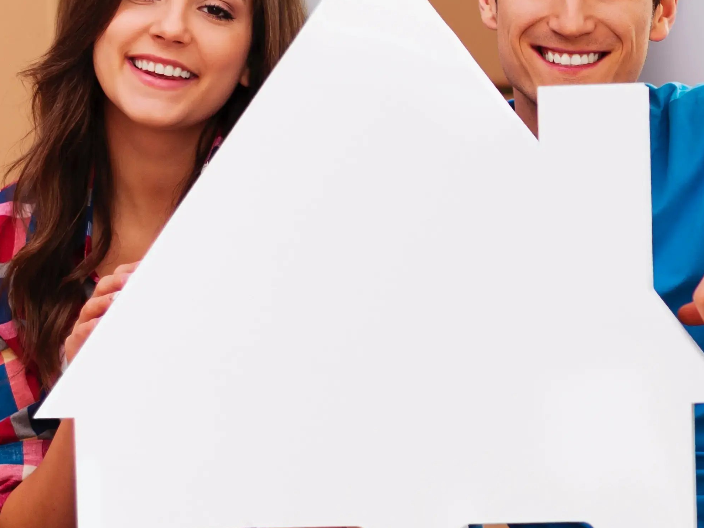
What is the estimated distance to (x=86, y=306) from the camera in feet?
3.14

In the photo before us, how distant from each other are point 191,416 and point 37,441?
0.37 m

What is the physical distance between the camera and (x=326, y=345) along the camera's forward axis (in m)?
0.81

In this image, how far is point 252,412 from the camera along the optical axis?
814mm

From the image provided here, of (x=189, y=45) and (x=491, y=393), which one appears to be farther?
(x=189, y=45)

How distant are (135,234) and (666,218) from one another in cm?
40

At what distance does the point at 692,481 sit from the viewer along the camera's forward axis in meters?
0.78

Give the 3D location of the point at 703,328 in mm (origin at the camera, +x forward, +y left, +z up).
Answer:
(1217, -270, -49)

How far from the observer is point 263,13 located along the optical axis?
3.99 ft

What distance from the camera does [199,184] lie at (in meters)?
0.82

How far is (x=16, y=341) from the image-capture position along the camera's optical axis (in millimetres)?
1183

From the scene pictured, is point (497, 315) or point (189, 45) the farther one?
point (189, 45)

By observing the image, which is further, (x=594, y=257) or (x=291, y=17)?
(x=291, y=17)

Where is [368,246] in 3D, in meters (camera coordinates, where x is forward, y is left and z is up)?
(0.81, -0.01, 0.01)

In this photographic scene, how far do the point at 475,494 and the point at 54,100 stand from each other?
59 cm

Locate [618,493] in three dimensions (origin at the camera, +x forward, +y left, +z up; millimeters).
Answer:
(786, -132, -114)

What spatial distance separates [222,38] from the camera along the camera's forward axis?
1.19 meters

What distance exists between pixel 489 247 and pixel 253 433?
5.9 inches

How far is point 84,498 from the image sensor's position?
2.71 ft

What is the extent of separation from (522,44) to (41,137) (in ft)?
1.25

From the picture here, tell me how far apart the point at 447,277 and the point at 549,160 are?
8 centimetres
